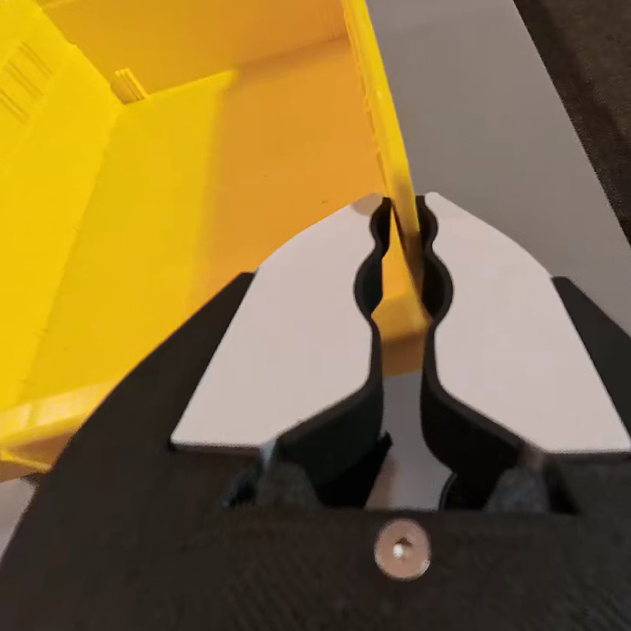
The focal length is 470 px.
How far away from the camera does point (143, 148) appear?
0.322 metres

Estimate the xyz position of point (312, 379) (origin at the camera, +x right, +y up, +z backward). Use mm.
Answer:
(1, -9, -79)

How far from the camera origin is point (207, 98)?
12.99 inches

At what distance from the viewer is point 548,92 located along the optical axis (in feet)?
0.747

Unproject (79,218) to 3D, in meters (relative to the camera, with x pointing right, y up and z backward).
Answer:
(-0.135, 0.062, -0.303)

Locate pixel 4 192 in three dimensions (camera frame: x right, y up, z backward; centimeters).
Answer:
(-15.2, 6.7, -26.3)

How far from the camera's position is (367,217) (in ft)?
0.366

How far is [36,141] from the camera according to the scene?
286 mm

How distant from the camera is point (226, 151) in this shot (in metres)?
0.291

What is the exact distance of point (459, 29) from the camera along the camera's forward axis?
282 millimetres

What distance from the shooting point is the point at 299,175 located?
257 millimetres

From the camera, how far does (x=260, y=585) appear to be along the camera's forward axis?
2.19 inches
